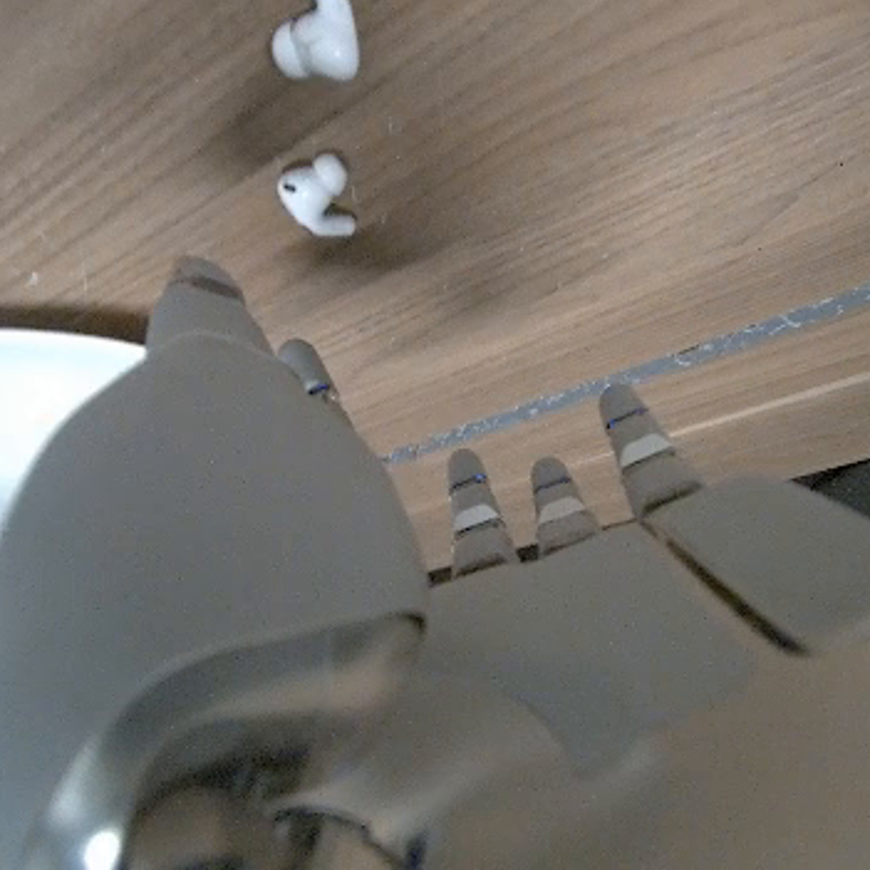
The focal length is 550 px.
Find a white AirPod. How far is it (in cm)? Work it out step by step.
Position in the image: (313, 40)
Endpoints: (278, 29), (353, 29)
Size in the image = 353 - 278 = 75 px
Physical size ≈ 2.0 cm
Depth = focal length × physical size / size in the image = 550 × 2.0 / 75 = 14.7 cm
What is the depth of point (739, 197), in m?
0.217
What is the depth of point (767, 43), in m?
0.168
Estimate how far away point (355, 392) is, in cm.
30.2
